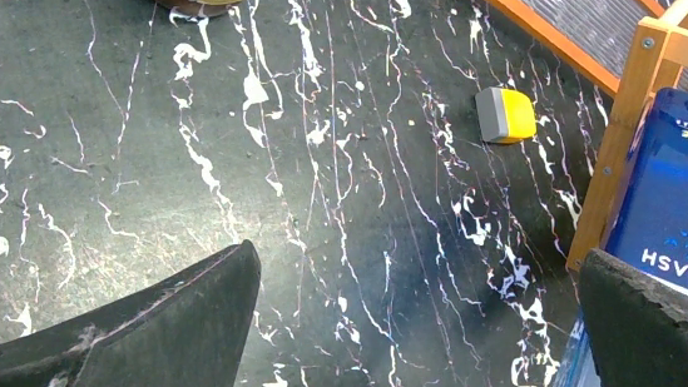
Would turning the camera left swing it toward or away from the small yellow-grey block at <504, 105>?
away from
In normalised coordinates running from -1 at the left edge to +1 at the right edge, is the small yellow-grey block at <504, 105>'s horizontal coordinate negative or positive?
positive
